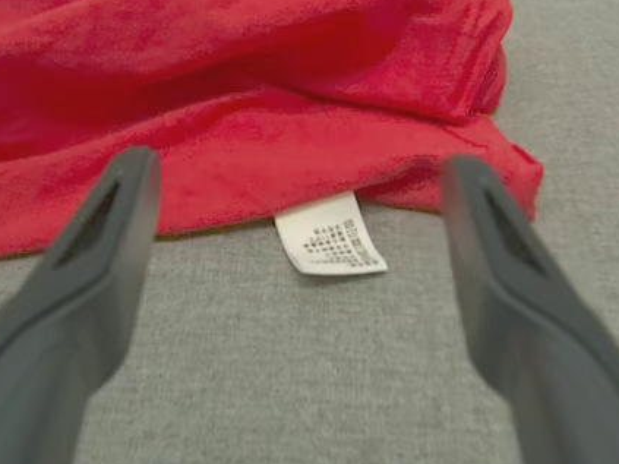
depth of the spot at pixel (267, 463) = 16.8 centimetres
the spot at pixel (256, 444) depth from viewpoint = 17.1 centimetres
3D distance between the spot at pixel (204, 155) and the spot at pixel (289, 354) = 7.8 centimetres
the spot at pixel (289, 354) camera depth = 18.8 centimetres
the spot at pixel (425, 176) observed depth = 22.5 centimetres
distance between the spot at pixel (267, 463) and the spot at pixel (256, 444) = 0.5 centimetres
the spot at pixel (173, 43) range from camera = 22.9 centimetres
